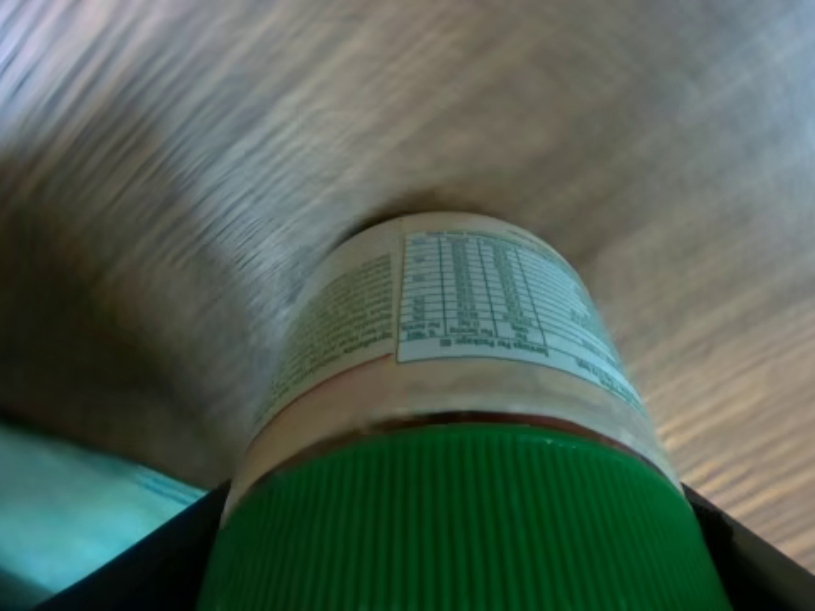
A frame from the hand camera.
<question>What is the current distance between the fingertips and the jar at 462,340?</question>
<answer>3.5 cm</answer>
